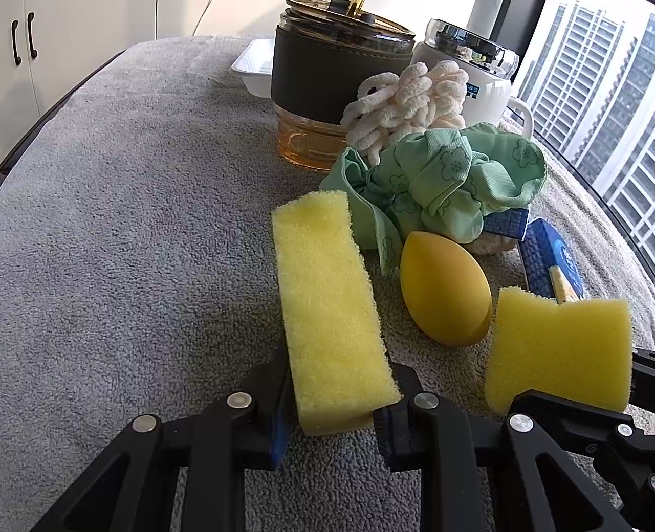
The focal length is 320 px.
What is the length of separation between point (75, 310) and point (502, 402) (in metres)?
0.20

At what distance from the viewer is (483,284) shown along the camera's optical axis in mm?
127

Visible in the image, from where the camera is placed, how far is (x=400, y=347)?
0.450 ft

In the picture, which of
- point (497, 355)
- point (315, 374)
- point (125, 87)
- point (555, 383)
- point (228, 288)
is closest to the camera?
point (315, 374)

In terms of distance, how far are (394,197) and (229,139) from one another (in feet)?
0.48

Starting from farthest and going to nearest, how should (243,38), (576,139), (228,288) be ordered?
(576,139), (243,38), (228,288)

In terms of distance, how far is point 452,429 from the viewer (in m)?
0.07

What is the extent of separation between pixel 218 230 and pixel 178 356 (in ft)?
0.24

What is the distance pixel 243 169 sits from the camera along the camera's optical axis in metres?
0.20

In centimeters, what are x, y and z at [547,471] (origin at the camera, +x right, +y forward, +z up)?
(5.2, 4.9, -4.9)

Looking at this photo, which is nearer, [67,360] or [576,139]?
[67,360]

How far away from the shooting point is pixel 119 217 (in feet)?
0.51

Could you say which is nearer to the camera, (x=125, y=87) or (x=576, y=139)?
(x=125, y=87)

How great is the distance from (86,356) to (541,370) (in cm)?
19.0

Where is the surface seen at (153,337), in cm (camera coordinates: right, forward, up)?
(-7.4, 11.8, -3.1)

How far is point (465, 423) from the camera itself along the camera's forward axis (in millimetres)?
67

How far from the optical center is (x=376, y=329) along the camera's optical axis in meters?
0.08

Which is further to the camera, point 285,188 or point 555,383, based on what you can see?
point 285,188

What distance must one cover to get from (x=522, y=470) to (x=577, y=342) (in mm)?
72

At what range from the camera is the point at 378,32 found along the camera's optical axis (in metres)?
0.13

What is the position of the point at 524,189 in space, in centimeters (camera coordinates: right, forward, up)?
(8.3, 11.2, 3.2)

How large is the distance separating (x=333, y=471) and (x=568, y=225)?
0.964 feet

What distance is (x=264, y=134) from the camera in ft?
0.76
